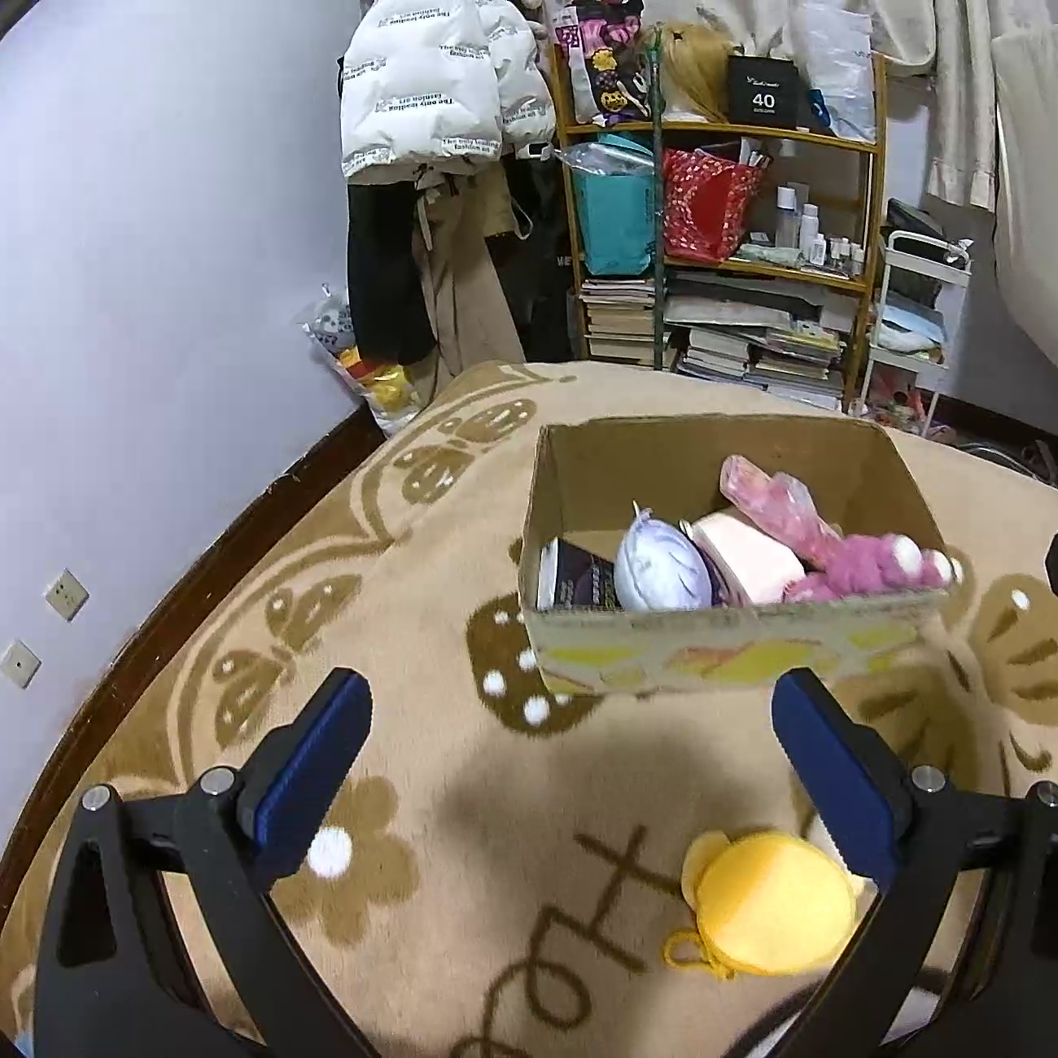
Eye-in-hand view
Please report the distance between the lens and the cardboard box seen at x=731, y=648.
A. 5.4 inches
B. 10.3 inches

B

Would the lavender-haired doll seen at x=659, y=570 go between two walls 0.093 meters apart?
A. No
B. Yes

B

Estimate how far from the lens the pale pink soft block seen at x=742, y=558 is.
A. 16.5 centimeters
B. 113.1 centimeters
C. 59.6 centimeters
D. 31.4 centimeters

D

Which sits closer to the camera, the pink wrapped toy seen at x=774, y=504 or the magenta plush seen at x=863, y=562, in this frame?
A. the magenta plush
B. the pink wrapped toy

A

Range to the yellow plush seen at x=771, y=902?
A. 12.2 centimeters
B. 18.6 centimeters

B

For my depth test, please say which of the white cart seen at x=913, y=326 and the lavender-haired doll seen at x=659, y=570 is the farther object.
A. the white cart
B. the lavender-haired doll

A

